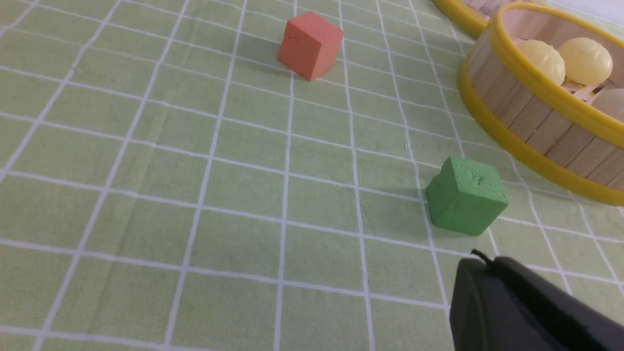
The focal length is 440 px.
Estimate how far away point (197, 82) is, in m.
0.307
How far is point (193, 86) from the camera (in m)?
0.303
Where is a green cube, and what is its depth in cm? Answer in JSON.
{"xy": [466, 203], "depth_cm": 27.1}
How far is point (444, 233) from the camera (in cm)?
28.4
